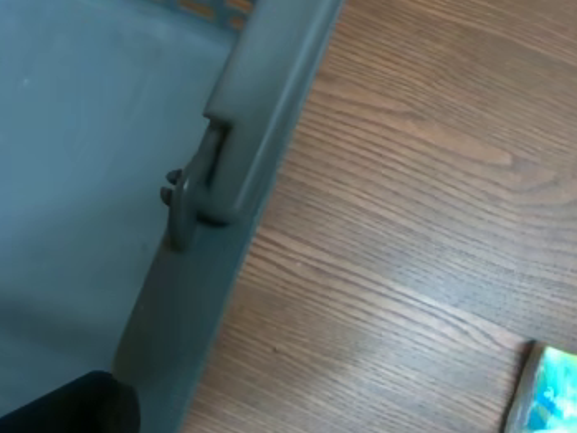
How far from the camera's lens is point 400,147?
38.9 cm

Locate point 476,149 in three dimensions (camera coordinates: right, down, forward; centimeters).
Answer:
(14.1, -5.0, 38.5)

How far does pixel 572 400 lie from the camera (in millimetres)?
324

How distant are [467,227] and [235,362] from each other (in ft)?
0.617

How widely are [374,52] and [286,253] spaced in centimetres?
16.5

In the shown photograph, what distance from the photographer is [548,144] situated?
1.254ft

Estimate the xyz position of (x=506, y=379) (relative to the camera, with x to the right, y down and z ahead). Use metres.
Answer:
(0.154, 0.116, 0.361)

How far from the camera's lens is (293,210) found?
387mm

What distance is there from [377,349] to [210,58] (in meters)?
0.240

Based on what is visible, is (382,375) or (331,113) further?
(331,113)

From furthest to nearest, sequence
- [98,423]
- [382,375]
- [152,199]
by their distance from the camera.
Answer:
[152,199] → [382,375] → [98,423]

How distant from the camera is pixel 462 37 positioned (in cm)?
39.8

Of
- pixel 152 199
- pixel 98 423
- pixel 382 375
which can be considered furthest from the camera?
pixel 152 199

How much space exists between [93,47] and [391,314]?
0.934 ft

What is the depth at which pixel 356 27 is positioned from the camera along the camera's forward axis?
0.404 metres

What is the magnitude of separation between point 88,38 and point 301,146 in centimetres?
17.0

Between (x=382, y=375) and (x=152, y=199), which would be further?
(x=152, y=199)

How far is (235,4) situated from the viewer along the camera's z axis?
354mm

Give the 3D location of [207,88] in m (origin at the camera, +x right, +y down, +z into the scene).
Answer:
(-0.056, -0.092, 0.401)

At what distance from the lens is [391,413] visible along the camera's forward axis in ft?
1.194

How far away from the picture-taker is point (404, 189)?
384 mm

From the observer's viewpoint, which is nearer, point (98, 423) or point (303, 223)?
point (98, 423)

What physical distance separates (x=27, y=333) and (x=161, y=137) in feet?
0.509
